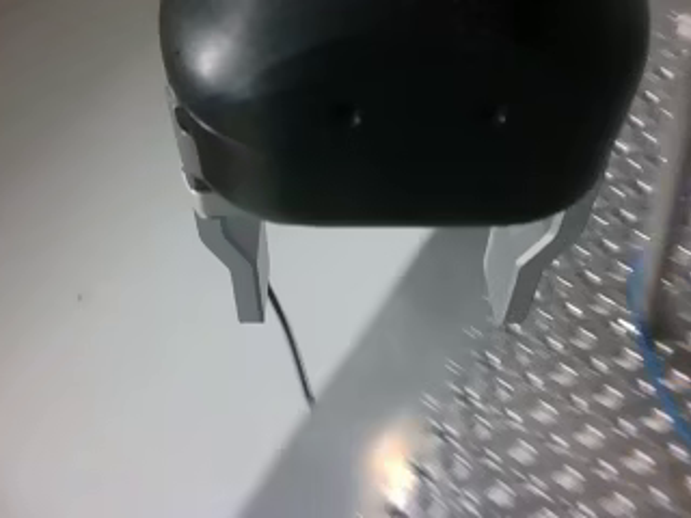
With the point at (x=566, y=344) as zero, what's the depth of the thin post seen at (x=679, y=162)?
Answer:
-0.091 m
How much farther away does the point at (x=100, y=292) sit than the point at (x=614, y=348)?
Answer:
0.096 m
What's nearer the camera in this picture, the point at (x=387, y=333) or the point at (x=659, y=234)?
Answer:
The point at (x=659, y=234)
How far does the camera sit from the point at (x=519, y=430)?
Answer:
0.284 m
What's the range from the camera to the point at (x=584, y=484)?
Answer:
0.266 m
